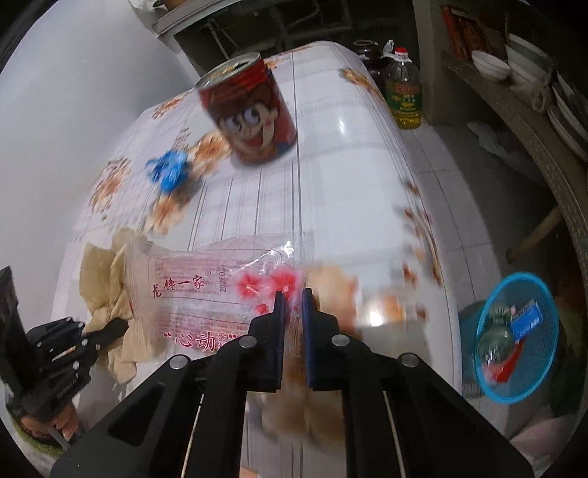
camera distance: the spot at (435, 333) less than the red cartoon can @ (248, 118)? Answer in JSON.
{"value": true}
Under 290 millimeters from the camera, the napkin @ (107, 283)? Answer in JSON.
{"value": true}
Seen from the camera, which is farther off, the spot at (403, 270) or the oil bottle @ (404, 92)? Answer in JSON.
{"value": "oil bottle @ (404, 92)"}
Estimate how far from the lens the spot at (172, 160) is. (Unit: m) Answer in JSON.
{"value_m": 0.198}
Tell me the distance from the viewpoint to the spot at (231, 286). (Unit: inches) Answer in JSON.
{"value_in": 5.8}
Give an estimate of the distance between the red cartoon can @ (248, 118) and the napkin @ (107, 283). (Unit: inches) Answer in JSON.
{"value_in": 7.5}
